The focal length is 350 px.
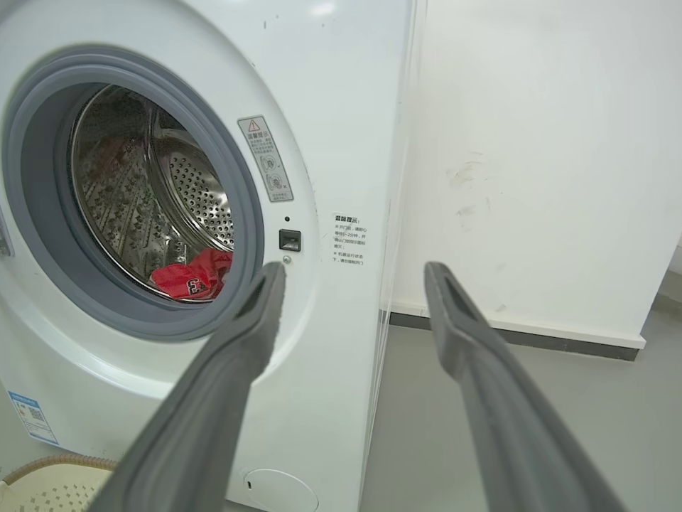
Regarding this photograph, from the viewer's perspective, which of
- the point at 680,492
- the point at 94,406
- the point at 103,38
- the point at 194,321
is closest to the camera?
the point at 103,38

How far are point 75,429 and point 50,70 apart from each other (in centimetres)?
54.6

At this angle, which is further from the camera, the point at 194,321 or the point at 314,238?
the point at 194,321

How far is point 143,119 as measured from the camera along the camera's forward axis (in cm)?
71.1

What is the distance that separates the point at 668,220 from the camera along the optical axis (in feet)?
2.579

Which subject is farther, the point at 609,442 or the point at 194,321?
the point at 609,442

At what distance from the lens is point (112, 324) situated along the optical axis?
1.563ft

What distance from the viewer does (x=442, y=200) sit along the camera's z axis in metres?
0.895

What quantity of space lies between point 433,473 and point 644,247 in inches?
28.78

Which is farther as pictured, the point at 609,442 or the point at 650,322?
the point at 650,322

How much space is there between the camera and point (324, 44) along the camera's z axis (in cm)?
26.8

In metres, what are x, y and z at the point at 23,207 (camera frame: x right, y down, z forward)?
(-0.396, -0.061, 0.432)

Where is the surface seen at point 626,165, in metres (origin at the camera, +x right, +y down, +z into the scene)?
(0.648, -0.206, 0.764)

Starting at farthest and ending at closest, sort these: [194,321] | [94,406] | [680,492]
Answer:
[680,492], [94,406], [194,321]

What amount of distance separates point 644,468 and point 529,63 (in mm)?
854

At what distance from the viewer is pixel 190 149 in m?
0.747

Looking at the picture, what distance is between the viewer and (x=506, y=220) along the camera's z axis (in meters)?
0.872

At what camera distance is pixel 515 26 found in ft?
2.344

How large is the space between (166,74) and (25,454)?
0.744 meters

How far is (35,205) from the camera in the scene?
44.2 centimetres

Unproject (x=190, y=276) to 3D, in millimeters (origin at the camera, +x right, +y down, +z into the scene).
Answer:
(-240, 33, 561)

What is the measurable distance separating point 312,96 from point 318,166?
5.6 centimetres

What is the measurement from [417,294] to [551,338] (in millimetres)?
384
